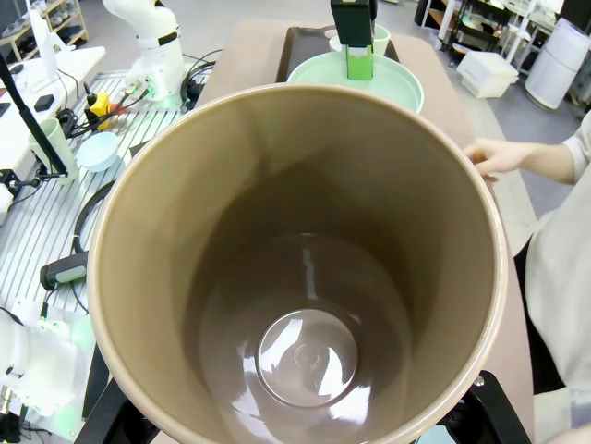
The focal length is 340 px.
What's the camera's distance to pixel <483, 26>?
217.6 centimeters

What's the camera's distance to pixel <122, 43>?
241.6 centimeters

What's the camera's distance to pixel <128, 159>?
73.5 centimeters

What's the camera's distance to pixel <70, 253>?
58.5 centimeters

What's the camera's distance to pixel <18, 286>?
54.3 centimeters

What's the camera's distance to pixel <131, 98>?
79.3 centimeters

